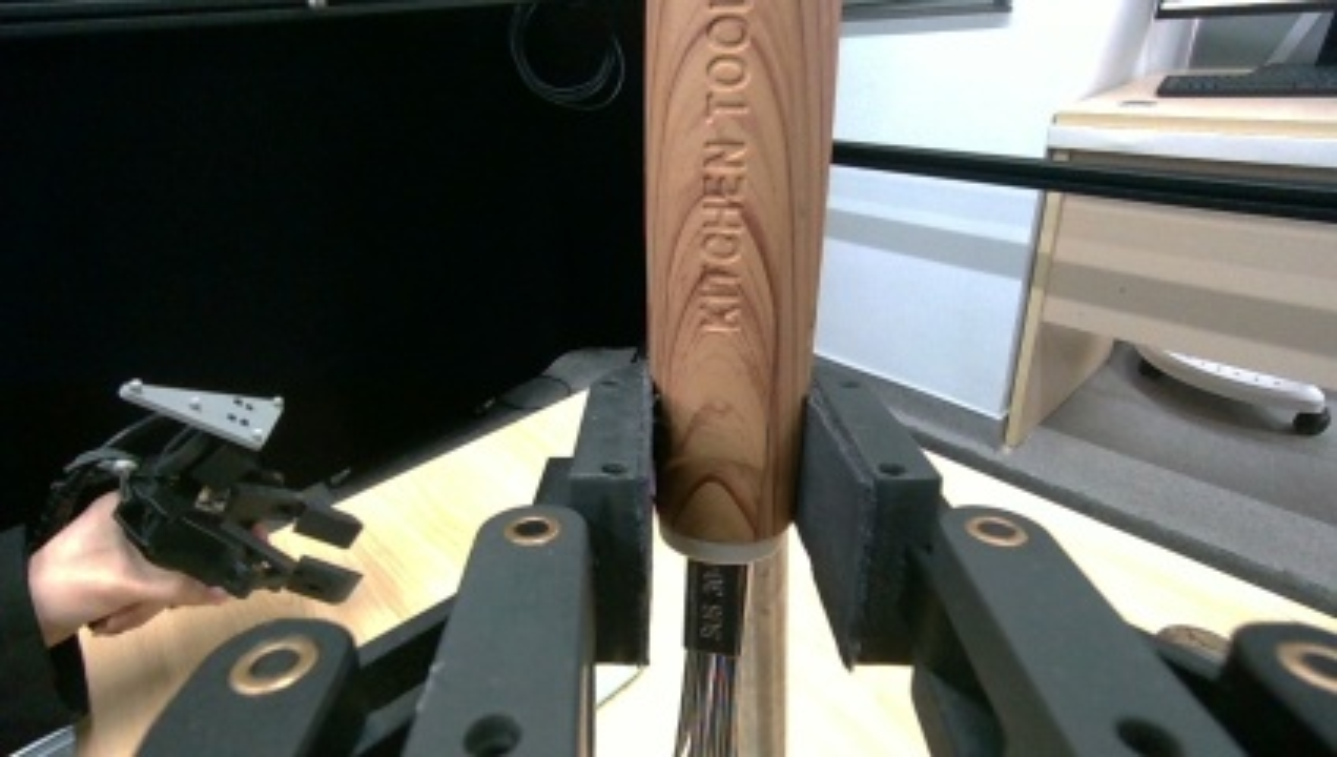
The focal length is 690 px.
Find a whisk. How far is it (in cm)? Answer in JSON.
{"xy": [736, 266], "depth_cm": 8.9}
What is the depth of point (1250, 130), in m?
1.041
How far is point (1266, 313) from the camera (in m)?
1.148
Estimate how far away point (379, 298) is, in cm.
148.7
